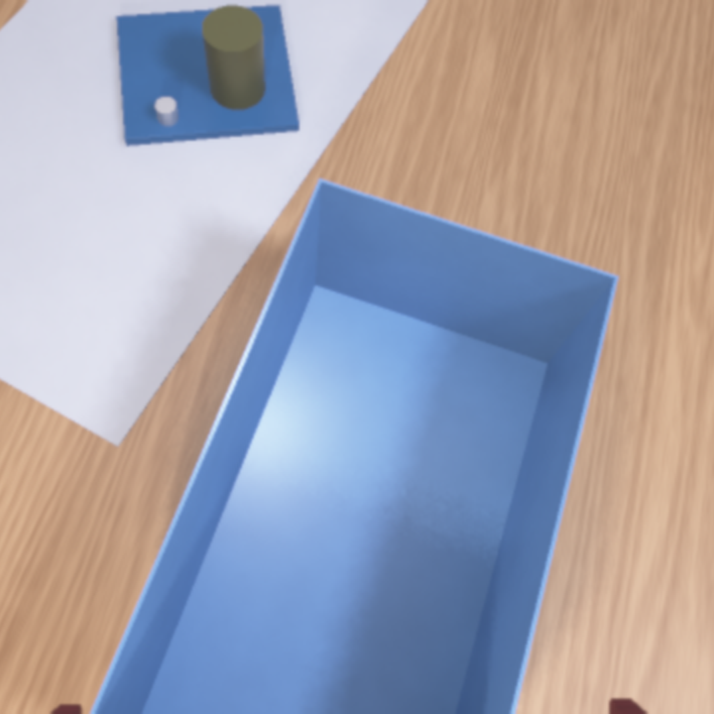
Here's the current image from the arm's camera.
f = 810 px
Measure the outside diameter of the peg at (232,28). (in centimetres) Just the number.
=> 4.1
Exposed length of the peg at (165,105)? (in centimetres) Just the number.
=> 1.4
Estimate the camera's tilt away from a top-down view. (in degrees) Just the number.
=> 23
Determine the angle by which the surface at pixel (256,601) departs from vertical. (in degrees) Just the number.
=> 90
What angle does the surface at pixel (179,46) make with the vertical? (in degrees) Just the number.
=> 90
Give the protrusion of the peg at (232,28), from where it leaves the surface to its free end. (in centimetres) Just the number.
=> 5.8
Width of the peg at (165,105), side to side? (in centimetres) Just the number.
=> 1.4
